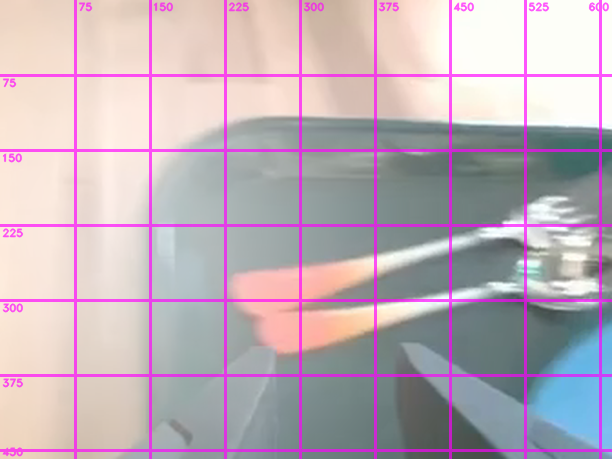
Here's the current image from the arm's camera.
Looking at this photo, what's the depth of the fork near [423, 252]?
10.6 inches.
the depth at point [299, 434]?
8.1 inches.
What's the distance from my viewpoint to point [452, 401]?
3.1 inches.
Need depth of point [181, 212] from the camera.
9.8 inches.
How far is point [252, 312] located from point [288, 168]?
3.2 inches.
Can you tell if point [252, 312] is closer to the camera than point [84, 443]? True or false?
False.
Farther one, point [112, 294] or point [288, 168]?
Point [288, 168].
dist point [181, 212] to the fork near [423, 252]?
4.3 inches.
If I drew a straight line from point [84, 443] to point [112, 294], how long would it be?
2.3 inches.
